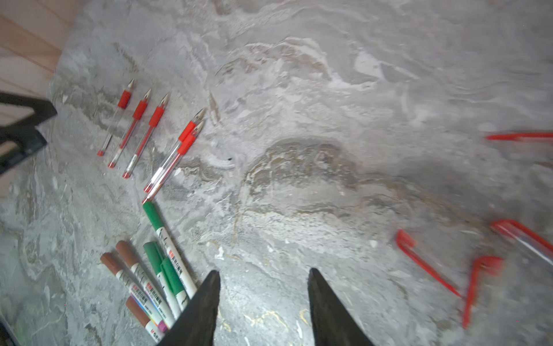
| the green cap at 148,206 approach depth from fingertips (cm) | 15.7 |
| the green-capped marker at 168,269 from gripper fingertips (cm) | 19.3 |
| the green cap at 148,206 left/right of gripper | left |
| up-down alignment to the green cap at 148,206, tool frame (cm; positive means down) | 7.4 |
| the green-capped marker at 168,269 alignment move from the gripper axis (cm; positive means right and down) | [-12.0, 11.7] |
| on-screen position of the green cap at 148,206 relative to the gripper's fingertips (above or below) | above |
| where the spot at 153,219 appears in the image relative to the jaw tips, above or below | above |
